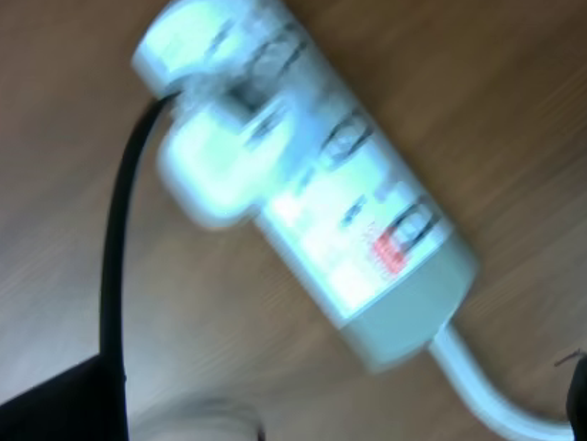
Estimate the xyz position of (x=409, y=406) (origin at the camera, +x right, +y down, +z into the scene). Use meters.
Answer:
(0.063, 0.100, 0.246)

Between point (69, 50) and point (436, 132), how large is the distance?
210 millimetres

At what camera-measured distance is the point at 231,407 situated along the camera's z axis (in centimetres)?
26.4

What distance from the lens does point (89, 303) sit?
0.276 metres

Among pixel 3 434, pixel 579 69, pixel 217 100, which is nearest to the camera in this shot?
pixel 3 434

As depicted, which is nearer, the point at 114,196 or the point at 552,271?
the point at 552,271

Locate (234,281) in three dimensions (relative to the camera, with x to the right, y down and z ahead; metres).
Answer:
(-0.031, 0.033, 0.261)

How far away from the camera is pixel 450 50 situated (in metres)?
0.235

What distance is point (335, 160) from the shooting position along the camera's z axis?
8.75 inches

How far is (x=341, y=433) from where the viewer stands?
0.253m

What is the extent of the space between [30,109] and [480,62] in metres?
0.252

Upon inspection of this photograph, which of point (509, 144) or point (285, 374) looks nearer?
point (509, 144)

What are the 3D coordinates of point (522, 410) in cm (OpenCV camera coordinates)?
(12.2, 10.1, 23.5)

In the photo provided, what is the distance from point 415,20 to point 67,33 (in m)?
0.194

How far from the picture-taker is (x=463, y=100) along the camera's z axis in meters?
0.235

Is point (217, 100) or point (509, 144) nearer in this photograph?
point (217, 100)

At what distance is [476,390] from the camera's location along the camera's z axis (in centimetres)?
23.9

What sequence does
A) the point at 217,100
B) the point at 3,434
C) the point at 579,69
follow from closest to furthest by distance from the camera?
1. the point at 3,434
2. the point at 217,100
3. the point at 579,69

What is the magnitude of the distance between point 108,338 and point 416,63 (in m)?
0.229

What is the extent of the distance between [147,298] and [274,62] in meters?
0.147

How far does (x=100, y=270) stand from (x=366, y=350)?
15.5 cm

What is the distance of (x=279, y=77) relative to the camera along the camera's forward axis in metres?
0.201

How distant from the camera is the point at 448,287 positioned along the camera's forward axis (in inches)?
8.68
